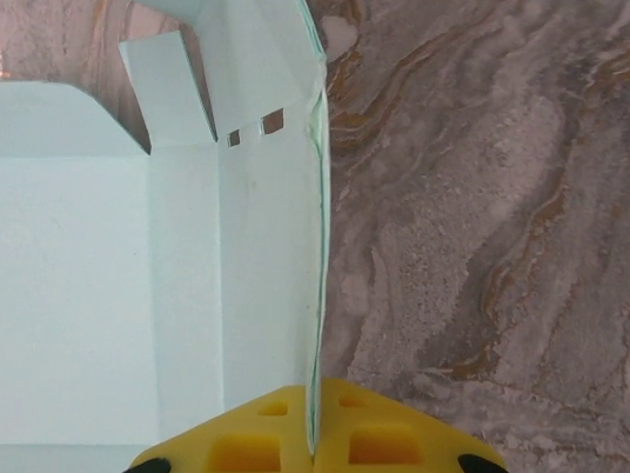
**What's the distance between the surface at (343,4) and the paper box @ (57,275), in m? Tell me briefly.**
Between the surface at (343,4) and the paper box @ (57,275), the distance is 0.191m.

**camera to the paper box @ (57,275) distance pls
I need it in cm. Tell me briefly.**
The camera sees the paper box @ (57,275) at a depth of 21.5cm.

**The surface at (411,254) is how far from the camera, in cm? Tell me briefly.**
The surface at (411,254) sits 25.4cm from the camera.

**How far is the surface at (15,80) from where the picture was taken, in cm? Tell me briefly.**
In camera coordinates, the surface at (15,80) has a depth of 20.6cm.

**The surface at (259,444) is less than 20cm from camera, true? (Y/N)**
Y

